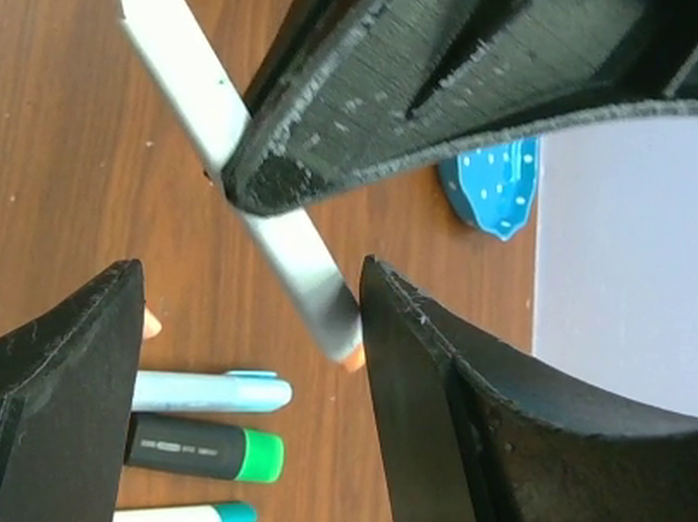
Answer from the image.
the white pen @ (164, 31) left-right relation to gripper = Left.
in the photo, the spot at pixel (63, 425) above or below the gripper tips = Below.
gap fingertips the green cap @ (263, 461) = 25.2 cm.
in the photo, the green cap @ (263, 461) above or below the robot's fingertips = Below.
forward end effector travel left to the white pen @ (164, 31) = 1.3 cm.
